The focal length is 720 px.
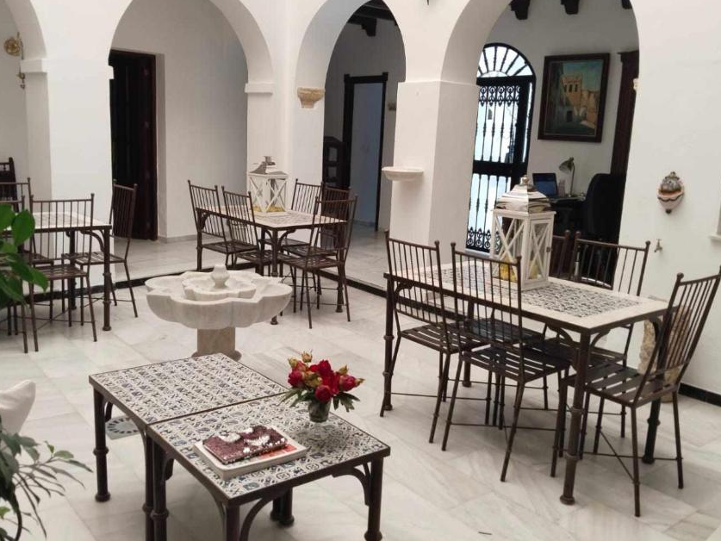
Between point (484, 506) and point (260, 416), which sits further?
point (484, 506)

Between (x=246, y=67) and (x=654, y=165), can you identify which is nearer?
(x=654, y=165)

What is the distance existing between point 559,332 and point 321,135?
15.3ft

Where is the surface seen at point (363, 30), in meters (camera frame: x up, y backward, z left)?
(3.27, -9.80, -0.03)

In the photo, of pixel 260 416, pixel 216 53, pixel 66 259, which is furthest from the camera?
pixel 216 53

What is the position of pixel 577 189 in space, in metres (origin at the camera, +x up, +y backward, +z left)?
(0.88, -7.81, -2.35)

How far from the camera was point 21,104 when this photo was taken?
23.3 feet

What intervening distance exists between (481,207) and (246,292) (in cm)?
546

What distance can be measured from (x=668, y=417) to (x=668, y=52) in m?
2.06

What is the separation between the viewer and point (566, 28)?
304 inches

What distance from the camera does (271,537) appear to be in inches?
106

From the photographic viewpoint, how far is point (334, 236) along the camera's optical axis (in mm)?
5899

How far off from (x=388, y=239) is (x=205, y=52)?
5548 mm

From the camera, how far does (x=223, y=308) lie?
3495mm

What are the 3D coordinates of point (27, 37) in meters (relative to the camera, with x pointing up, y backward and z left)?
(1.80, -5.54, 2.57)

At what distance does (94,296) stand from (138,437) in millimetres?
2733

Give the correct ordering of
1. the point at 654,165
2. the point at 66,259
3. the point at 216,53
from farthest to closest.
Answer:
the point at 216,53 → the point at 66,259 → the point at 654,165

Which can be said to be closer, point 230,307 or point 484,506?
point 484,506

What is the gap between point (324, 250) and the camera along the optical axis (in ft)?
18.8

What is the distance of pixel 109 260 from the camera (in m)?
5.10

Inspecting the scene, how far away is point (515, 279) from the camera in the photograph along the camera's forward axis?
11.6ft

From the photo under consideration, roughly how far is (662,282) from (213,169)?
564 cm

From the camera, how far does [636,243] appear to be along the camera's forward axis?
4.41 m
